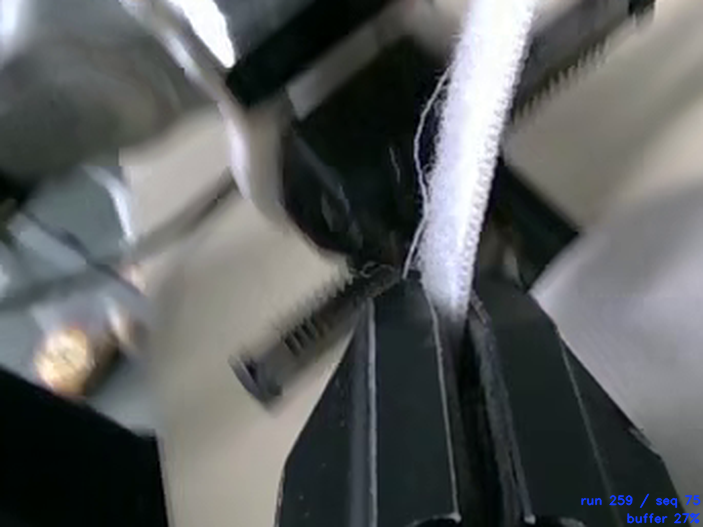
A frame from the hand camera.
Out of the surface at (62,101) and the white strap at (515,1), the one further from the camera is the surface at (62,101).
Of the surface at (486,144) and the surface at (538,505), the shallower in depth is the surface at (538,505).
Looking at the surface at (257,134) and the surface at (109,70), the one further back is the surface at (109,70).
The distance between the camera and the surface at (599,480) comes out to 6.2 cm.
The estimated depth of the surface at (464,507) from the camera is 6.0 cm.
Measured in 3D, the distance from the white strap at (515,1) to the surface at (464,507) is 5.3 cm.
